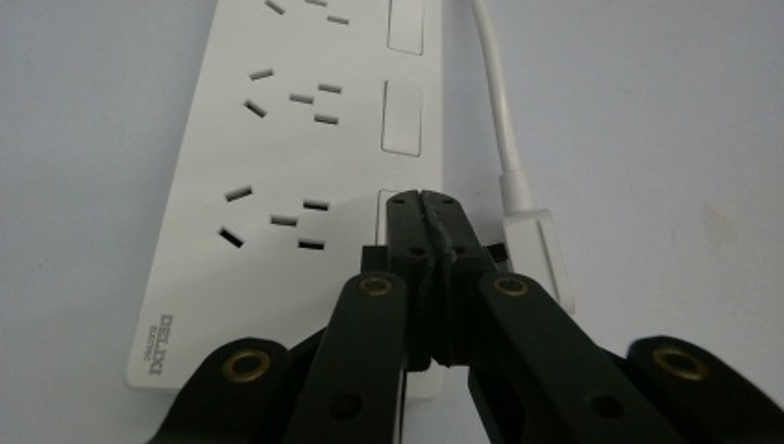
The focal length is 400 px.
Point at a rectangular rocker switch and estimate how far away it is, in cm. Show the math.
Pixel: (400, 115)
Opposite edges: (384, 117), (421, 119)
Size in pixels = √((421 − 384)² + (119 − 117)²) = 37 px
Actual size ≈ 1.4 cm
Depth = focal length × actual size / size in pixels = 400 × 1.4 / 37 = 15.1 cm
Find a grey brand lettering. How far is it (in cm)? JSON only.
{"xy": [158, 343], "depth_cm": 10.5}
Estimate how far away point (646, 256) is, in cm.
18.3
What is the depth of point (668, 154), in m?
0.207
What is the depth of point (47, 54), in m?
0.145
